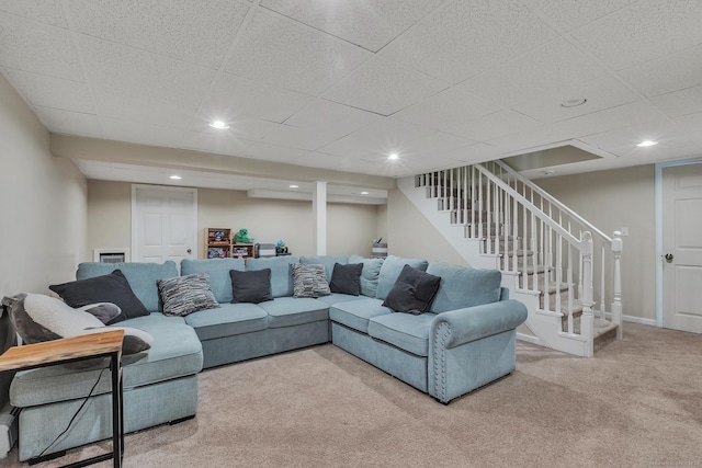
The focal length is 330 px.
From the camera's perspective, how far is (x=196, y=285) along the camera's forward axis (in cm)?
329

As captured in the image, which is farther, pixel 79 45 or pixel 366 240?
pixel 366 240

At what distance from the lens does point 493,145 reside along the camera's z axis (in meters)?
3.55

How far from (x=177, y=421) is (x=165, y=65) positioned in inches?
86.6

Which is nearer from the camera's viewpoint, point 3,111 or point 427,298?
point 3,111

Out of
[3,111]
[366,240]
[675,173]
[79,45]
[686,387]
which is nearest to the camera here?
[79,45]

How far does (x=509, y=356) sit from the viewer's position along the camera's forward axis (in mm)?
2852

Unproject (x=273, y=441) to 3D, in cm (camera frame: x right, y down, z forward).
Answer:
(-46, 122, 195)

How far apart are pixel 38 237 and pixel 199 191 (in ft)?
12.1

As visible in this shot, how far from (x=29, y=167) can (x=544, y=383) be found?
439cm

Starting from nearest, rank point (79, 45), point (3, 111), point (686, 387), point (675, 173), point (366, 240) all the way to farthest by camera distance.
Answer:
point (79, 45)
point (3, 111)
point (686, 387)
point (675, 173)
point (366, 240)

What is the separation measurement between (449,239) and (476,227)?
0.41 meters

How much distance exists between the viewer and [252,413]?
7.39ft

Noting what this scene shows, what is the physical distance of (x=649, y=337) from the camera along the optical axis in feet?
12.9

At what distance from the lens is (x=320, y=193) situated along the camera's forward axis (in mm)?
4965

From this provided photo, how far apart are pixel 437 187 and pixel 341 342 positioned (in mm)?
2884

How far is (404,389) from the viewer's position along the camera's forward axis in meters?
2.61

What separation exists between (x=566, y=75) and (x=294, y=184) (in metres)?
4.56

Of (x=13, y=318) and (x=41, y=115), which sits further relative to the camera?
(x=41, y=115)

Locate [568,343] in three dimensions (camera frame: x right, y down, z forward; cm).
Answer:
(225, 113, 343)

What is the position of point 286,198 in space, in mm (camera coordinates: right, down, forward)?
(-1377, -753, 7113)

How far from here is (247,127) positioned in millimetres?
2990

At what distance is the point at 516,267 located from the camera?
3865 mm
